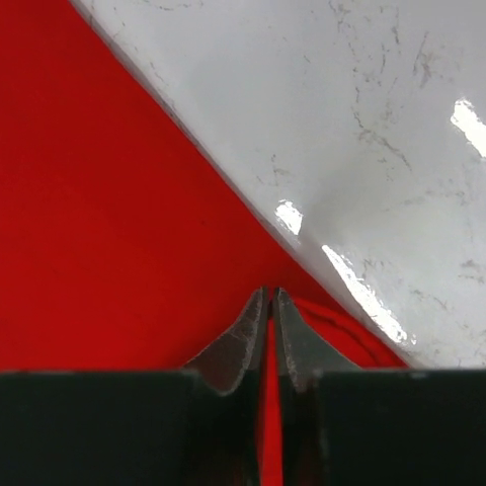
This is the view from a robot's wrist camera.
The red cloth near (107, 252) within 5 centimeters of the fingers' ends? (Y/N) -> N
